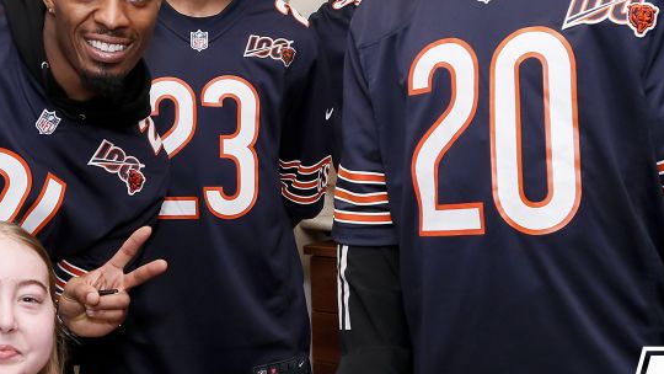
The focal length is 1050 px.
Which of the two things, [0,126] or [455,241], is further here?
[0,126]

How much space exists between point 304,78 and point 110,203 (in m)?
0.54

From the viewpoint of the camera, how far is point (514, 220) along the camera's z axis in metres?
1.29

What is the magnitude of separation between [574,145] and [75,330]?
2.75ft

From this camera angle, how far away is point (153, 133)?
182 cm

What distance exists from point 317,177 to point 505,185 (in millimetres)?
943

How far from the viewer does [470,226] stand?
4.33ft

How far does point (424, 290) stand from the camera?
4.45ft

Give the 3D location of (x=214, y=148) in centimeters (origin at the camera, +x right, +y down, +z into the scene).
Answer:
(-22, -7, 193)

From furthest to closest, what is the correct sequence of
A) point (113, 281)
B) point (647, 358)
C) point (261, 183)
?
1. point (261, 183)
2. point (113, 281)
3. point (647, 358)

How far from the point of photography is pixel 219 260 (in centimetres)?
190

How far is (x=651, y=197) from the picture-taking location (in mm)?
1279

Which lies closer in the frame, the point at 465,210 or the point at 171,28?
the point at 465,210

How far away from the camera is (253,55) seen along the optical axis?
2007 mm

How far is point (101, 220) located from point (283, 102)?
1.62 ft

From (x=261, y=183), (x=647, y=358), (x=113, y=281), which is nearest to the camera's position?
(x=647, y=358)

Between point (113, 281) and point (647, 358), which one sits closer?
point (647, 358)

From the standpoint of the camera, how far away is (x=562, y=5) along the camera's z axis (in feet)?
4.25

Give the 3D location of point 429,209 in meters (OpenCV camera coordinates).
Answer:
(0.12, 0.03, 1.34)

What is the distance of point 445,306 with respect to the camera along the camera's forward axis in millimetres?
1338

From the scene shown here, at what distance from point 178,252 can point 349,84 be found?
23.6 inches

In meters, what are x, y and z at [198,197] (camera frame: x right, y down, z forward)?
(-0.25, 0.02, 1.91)

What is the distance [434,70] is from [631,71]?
9.1 inches
